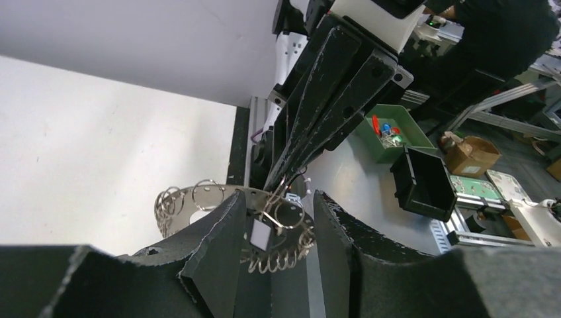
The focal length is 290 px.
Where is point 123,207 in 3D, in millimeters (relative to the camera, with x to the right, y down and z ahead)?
(-286, 80, 508)

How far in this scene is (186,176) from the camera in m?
0.592

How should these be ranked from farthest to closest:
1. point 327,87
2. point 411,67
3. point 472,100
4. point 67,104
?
point 411,67 > point 472,100 > point 67,104 > point 327,87

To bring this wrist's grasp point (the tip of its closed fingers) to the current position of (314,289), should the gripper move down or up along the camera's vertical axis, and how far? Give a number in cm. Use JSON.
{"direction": "down", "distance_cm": 20.8}

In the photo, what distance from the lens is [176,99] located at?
2.441 ft

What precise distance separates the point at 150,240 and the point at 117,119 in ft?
1.027

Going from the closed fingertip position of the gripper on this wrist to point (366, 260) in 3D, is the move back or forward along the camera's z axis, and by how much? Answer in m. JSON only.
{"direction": "back", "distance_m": 0.086}

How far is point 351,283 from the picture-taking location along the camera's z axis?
0.070m

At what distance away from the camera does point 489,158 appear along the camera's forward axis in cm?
243.7

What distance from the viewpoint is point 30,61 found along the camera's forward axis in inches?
28.91

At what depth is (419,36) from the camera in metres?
1.751

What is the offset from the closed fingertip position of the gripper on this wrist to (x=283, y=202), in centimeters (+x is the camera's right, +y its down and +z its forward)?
(0.1, 1.1, 6.0)

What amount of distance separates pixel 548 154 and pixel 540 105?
0.707 metres

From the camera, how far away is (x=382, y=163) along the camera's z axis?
2.682ft

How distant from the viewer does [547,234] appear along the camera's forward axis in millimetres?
752

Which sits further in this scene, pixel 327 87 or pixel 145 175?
pixel 145 175

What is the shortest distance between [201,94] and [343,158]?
1.471 feet

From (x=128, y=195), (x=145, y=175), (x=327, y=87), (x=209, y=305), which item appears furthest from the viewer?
(x=145, y=175)

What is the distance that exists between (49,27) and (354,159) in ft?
2.714

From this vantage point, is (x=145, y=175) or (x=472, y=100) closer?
(x=145, y=175)

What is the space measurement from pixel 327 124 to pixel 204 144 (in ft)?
1.678

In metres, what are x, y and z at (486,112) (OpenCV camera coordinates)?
(2.113, -0.518, 2.963)

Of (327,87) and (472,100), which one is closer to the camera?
(327,87)

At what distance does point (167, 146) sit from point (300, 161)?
0.504 metres

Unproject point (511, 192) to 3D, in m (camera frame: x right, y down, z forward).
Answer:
(2.170, 0.289, 2.702)

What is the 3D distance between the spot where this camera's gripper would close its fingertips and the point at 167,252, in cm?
8.3

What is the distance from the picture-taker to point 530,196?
2781 mm
